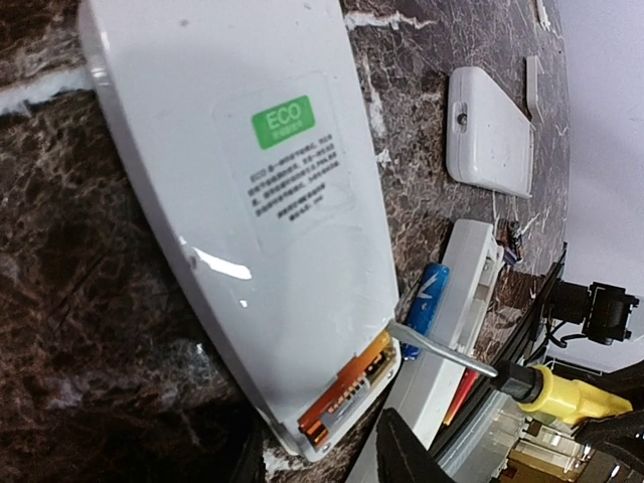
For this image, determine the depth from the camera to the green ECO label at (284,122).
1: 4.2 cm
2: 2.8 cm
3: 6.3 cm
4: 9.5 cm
3
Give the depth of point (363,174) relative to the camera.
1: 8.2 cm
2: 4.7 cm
1
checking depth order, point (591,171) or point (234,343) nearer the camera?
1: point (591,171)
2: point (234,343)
2
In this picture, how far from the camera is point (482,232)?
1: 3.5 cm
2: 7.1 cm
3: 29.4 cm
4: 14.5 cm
4
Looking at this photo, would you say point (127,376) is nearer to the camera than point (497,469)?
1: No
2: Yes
2
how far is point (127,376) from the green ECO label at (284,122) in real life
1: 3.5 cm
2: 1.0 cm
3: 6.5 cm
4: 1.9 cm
3
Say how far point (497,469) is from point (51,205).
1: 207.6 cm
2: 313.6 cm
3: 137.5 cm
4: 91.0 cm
4
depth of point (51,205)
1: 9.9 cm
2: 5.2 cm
2
